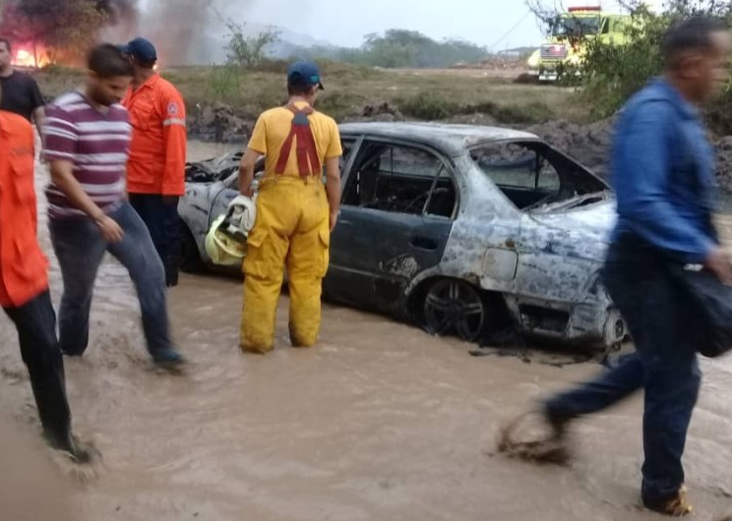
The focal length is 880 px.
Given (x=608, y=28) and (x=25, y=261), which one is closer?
(x=25, y=261)

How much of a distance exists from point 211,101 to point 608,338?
814 inches

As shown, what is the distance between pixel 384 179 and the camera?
6907 millimetres

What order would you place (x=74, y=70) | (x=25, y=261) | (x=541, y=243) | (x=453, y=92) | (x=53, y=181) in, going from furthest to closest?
(x=453, y=92)
(x=74, y=70)
(x=541, y=243)
(x=53, y=181)
(x=25, y=261)

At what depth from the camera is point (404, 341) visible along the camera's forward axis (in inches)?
230

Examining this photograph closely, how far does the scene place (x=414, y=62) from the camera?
33.5m

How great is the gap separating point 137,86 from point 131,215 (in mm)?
1741

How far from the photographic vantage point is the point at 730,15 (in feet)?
51.1

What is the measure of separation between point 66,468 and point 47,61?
49.5 ft

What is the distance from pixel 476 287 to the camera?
563 cm

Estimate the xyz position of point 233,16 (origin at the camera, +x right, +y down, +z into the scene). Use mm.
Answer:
(-2970, -5490, 19893)

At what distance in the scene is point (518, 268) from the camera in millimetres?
5420

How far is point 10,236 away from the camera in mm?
3444

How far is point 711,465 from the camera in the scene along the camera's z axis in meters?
4.04

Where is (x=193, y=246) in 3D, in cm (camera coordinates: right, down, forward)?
(-148, -12, 759)

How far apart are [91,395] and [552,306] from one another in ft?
8.82

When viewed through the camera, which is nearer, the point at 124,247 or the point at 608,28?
the point at 124,247

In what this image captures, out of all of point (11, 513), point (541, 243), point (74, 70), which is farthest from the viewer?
point (74, 70)

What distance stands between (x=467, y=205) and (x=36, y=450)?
424cm

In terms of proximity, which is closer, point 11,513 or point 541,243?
point 11,513

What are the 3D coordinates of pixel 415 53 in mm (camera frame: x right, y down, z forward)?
(1839, -7662, 32673)

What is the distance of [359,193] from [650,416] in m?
3.57

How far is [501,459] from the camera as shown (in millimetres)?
4040
